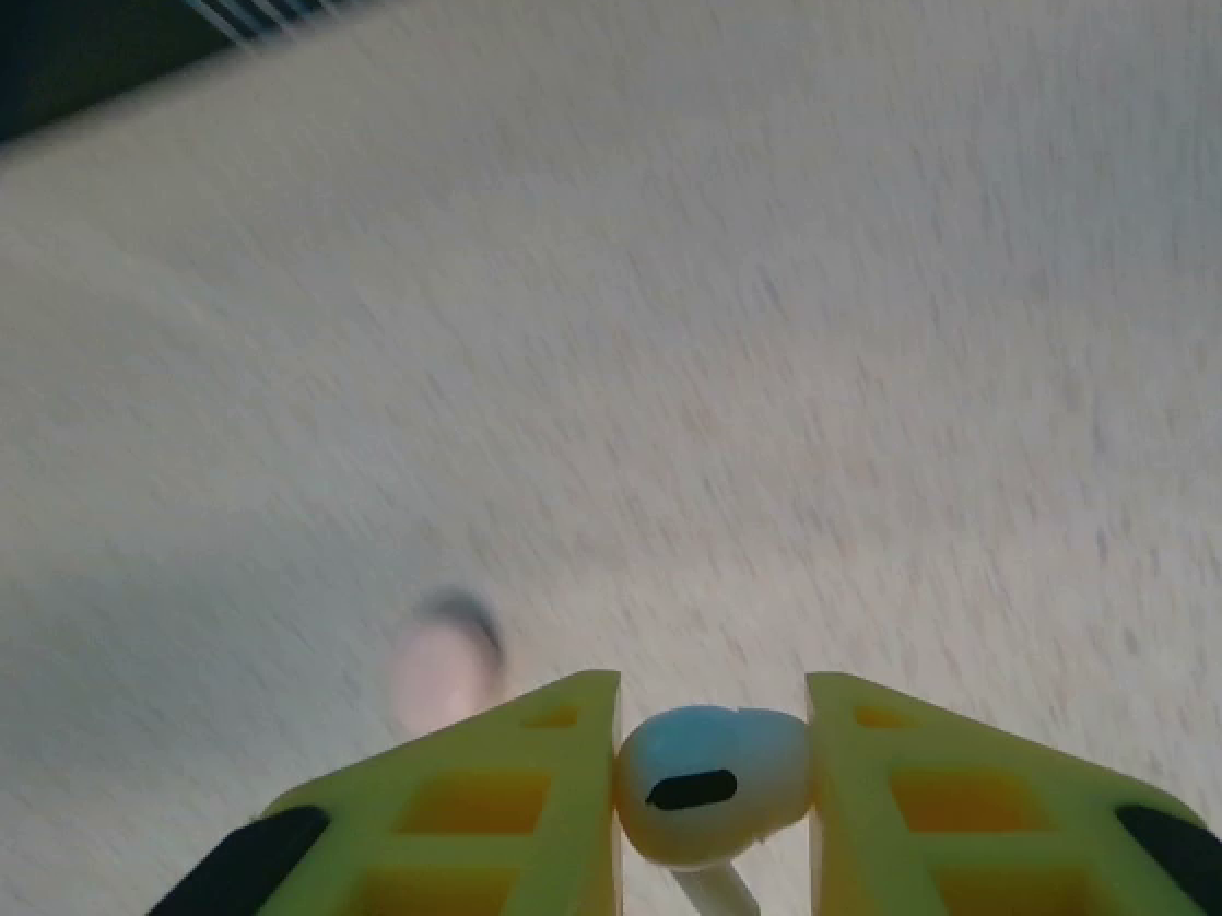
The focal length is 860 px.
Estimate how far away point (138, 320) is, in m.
0.513
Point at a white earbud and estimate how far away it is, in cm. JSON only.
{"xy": [705, 785], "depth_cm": 8.2}
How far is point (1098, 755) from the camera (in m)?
0.264
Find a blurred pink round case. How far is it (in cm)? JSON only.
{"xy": [444, 659], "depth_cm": 34.0}
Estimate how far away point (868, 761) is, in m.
0.070
